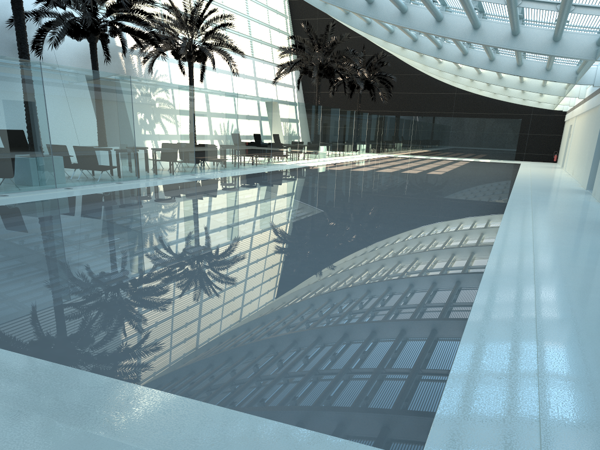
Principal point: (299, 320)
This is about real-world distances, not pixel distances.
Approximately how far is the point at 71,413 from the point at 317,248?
475 cm

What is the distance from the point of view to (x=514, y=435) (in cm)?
278

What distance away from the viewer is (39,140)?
36.8 ft

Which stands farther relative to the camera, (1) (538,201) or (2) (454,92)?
(2) (454,92)

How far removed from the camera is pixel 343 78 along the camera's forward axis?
28386 mm

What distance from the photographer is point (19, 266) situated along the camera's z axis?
566cm

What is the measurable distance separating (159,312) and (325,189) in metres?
10.5

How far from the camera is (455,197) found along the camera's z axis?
13.5 meters

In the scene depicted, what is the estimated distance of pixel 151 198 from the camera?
11.2 meters

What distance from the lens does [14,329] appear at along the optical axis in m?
3.97

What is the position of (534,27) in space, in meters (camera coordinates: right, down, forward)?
(5.66, -7.07, 12.33)

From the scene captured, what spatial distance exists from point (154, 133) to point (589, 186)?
13.6 metres

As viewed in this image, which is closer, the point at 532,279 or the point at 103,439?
the point at 103,439

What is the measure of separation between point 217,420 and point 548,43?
13.6m

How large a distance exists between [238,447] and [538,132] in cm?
3809

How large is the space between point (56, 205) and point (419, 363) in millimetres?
8667

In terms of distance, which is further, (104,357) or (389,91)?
(389,91)

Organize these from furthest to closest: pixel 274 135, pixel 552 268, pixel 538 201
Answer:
pixel 274 135, pixel 538 201, pixel 552 268

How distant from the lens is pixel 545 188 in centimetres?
1649

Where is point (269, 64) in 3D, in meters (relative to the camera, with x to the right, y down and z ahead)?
(-2.05, -17.36, 34.73)

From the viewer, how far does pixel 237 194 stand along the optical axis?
1237 centimetres

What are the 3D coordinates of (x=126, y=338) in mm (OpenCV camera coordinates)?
(-1320, 144, 3881)

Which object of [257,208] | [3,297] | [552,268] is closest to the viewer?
[3,297]
